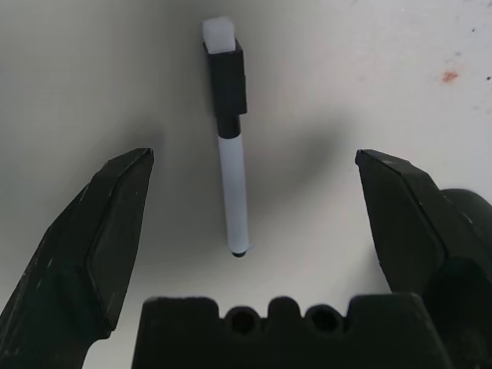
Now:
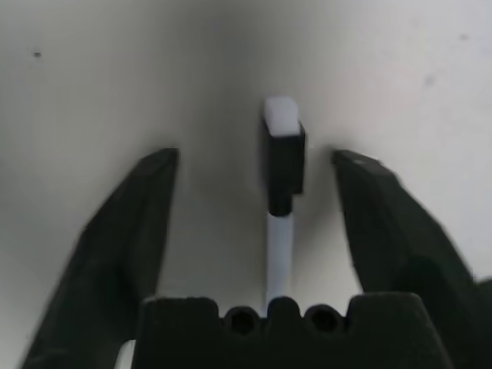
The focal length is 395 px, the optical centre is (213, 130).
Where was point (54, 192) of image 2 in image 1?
[12, 129]
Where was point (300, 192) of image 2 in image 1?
[245, 111]
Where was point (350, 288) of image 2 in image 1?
[307, 210]
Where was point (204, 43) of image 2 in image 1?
out of view
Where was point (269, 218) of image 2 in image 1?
[221, 141]
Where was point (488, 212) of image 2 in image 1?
[426, 126]
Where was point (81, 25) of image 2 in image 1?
out of view
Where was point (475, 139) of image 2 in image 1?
[406, 54]
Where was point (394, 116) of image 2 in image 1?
[328, 35]
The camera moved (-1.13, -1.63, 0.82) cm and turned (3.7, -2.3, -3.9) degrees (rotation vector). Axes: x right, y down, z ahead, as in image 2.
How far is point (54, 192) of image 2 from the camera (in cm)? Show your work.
Match in image 1: (12, 129)
Lens distortion: small
Without the rotation = (12, 129) rotated by (-3.7, 2.3, 3.9) degrees = (31, 141)
Parallax in y = 141 - 192 = -51 px
Pixels from centre = 141 - 130 = 11 px
Depth = (focal length * move down - pixels from centre * move ahead) / parallax = (395 * (-1.63) - 11 * 0.82) / (-51) = (-643.85 - 9.02) / (-51) = -652.87 / (-51) = 12.8 cm
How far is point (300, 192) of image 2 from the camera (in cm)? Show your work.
Match in image 1: (245, 111)
Lens distortion: small
Without the rotation = (245, 111) rotated by (-3.7, 2.3, 3.9) degrees = (261, 139)
Parallax in y = 139 - 192 = -53 px
Pixels from centre = 139 - 130 = 9 px
Depth = (focal length * move down - pixels from centre * move ahead) / parallax = (395 * (-1.63) - 9 * 0.82) / (-53) = (-643.85 - 7.38) / (-53) = -651.23 / (-53) = 12.3 cm
